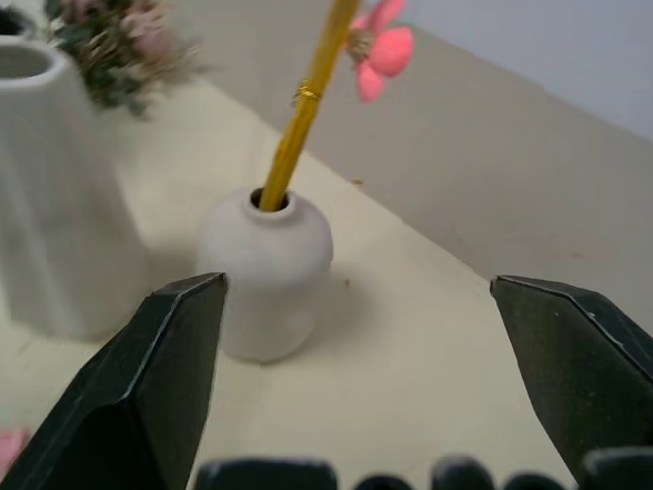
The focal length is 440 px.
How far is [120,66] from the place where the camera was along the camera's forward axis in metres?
0.421

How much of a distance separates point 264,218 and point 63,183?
8.8 cm

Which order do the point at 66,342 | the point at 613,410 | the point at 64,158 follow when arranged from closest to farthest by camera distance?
the point at 613,410 → the point at 64,158 → the point at 66,342

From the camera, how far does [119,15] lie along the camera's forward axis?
414 millimetres

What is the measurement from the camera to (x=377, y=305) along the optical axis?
0.312 meters

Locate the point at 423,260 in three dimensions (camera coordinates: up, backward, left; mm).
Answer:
(-12, -353, -78)

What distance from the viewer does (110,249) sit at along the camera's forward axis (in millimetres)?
222

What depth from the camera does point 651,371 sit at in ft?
0.198

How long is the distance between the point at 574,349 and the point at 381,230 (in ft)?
0.972

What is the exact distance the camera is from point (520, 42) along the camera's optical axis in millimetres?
625

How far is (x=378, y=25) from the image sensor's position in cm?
18.3

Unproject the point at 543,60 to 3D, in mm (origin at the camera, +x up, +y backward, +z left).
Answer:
(262, -615, -308)

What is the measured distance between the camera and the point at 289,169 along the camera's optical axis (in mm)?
208

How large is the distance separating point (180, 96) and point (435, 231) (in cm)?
28.9

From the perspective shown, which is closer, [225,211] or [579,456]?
[579,456]

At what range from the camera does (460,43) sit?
68.2 centimetres

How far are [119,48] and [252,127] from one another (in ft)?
0.485

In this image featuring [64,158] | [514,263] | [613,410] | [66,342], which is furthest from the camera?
[514,263]

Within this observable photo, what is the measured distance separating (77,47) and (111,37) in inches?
1.35

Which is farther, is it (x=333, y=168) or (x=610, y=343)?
(x=333, y=168)

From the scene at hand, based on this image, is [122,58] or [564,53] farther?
[564,53]

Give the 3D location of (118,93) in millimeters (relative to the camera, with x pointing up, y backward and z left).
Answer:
(143, -409, 196)

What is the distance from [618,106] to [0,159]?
682 mm
